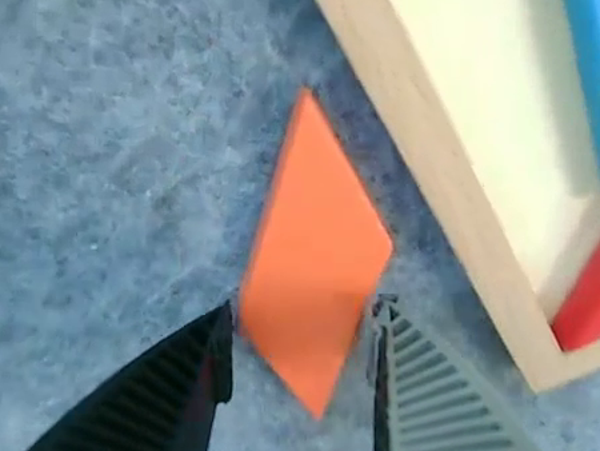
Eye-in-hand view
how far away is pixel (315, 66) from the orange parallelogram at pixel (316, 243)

It comes to 3 cm.

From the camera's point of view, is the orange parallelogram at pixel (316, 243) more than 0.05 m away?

yes

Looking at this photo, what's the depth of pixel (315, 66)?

Estimated at 11 cm.

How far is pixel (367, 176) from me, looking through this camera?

12 cm, roughly.

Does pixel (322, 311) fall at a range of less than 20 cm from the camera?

yes

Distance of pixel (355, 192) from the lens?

Close to 11 cm.

